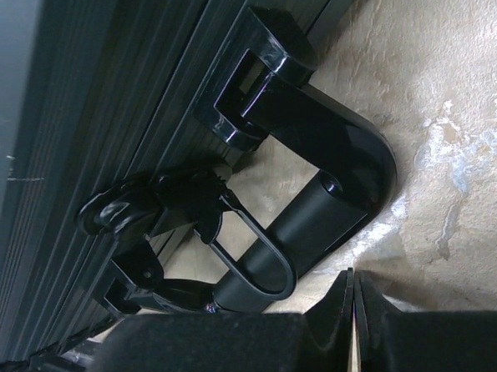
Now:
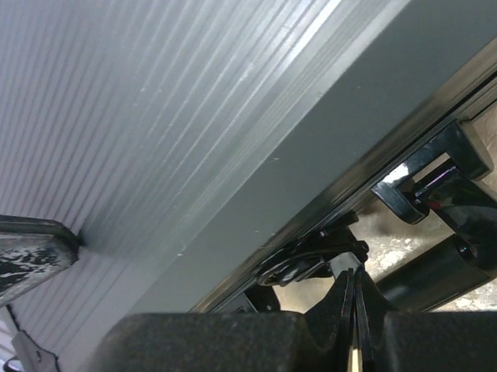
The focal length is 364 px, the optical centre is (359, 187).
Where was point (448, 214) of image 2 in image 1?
[289, 138]
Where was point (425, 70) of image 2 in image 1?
out of view
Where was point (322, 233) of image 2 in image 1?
[162, 178]
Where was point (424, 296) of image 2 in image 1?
[304, 243]
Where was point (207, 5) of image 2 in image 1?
out of view
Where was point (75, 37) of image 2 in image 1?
out of view
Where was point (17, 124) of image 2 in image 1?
out of view
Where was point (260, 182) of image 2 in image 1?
out of view
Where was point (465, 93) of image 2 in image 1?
out of view
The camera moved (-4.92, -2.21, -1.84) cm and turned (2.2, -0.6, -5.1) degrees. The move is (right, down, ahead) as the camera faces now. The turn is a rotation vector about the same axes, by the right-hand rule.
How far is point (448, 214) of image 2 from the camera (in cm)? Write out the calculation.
Same point in image 1: (289, 138)
Lens distortion: small
Without the rotation = (289, 138) rotated by (-2.2, 0.6, 5.1) degrees = (297, 146)
Disparity in x = 297 − 448 = -151 px
Pixels from centre = 297 − 359 = -62 px
Depth = (focal length × move right − pixels from centre × move ahead) ÷ disparity = (364 × (-4.92) − (-62) × (-1.84)) ÷ (-151) = (-1790.88 − 114.08) ÷ (-151) = -1904.96 ÷ (-151) = 12.6 cm
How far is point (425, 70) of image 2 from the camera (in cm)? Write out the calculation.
Same point in image 1: out of view, so can't triangulate
Estimated depth ≈ 6.5 cm
